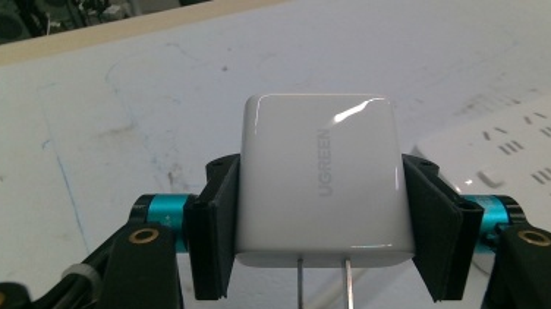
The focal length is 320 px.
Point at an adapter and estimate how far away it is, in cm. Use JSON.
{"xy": [323, 205], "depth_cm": 8.9}
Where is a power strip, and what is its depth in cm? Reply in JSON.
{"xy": [523, 154], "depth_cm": 20.1}
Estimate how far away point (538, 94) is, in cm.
29.6
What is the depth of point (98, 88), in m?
0.26
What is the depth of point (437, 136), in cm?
20.6
